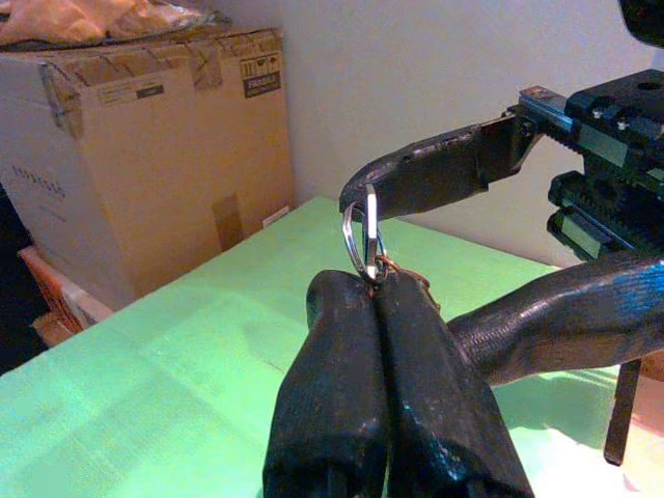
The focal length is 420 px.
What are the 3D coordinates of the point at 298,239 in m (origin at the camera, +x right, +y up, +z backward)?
(-0.061, 0.020, -0.589)

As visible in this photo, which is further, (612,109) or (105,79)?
(105,79)

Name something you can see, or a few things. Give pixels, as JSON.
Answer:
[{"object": "ring", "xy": [362, 241]}]

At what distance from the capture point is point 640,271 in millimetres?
103

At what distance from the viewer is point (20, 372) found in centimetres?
38.6

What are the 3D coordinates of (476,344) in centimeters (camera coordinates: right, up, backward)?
(3.2, -2.2, -10.1)

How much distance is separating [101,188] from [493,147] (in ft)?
1.401

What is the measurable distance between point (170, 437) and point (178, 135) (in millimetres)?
346

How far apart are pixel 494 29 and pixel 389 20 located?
0.131 metres

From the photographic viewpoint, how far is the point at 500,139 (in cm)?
16.8

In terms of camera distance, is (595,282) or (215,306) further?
(215,306)

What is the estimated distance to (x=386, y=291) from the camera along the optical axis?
88 millimetres

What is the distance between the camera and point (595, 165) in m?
0.138

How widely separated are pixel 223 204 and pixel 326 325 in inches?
21.99

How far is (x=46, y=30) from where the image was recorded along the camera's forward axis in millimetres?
466

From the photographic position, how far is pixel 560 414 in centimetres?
33.9

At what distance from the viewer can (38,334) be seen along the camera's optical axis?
2.541ft

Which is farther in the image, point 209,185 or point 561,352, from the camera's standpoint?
point 209,185
